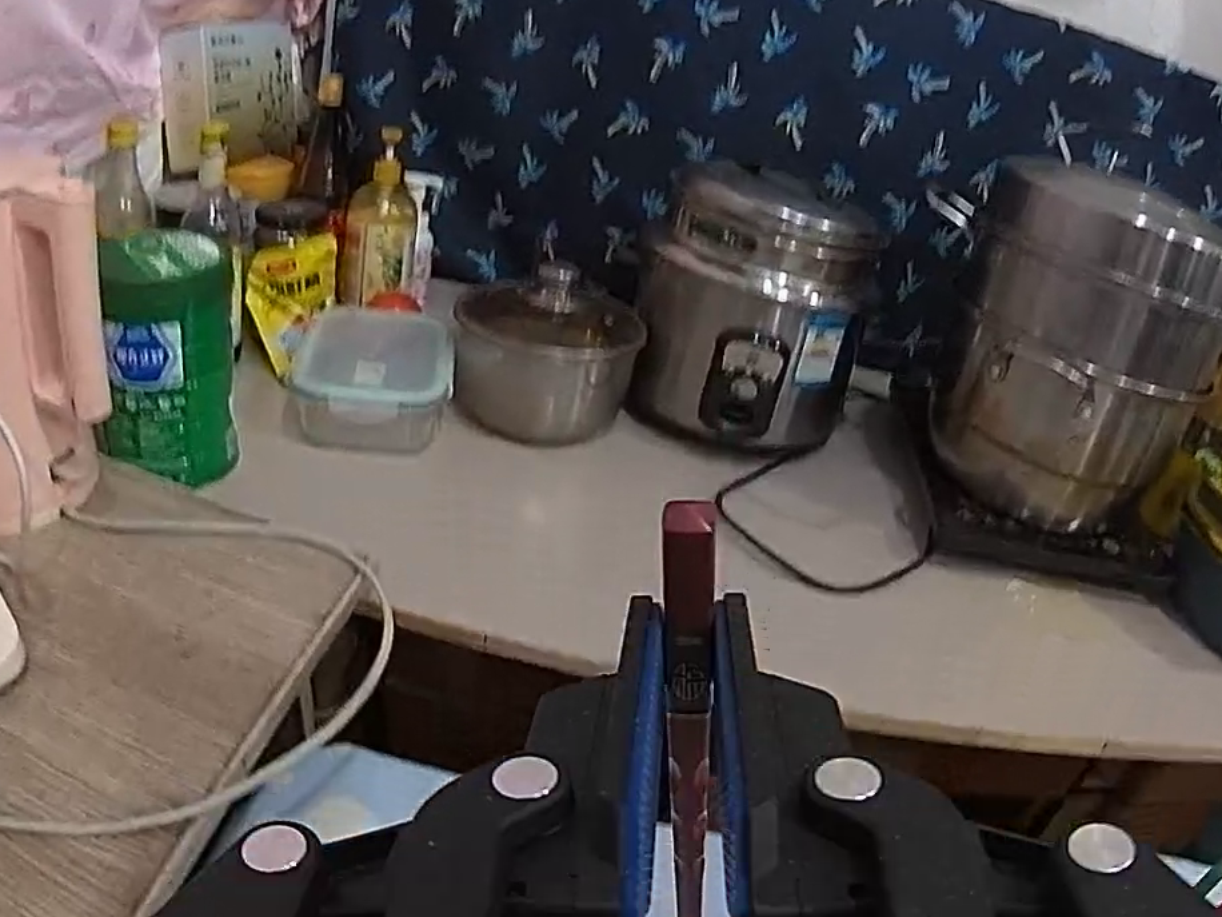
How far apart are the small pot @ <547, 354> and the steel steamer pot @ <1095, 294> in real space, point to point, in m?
0.483 m
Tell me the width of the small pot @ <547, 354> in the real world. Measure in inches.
6.7 in
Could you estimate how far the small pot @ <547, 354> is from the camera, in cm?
72.6 cm
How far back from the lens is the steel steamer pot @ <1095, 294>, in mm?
631 mm
